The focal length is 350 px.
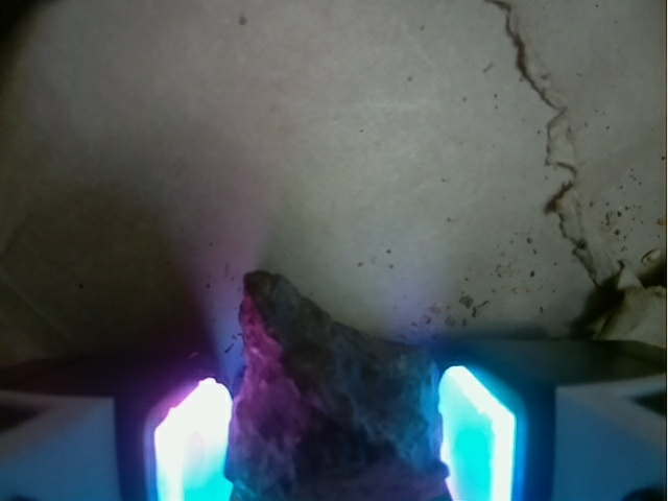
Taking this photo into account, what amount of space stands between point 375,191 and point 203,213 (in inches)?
1.23

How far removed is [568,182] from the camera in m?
0.066

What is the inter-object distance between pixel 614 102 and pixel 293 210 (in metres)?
0.067

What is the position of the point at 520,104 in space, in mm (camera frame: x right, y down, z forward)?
(38, -28, 61)

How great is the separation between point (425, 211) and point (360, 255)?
0.015 m

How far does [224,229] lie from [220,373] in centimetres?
2.8

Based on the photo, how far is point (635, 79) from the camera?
0.061m

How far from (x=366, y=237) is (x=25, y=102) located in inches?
2.49

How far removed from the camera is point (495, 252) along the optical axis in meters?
0.069

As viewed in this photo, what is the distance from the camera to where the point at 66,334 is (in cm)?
6.4

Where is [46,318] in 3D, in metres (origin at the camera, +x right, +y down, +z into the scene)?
(-0.052, 0.012, 0.062)

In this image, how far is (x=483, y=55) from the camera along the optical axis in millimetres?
58

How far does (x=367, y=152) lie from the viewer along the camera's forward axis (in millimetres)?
61

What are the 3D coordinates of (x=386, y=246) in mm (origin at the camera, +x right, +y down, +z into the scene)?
(13, -1, 66)

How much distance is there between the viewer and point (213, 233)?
6.2 cm

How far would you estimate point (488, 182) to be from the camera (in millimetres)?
65

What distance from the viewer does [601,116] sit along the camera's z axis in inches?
2.46
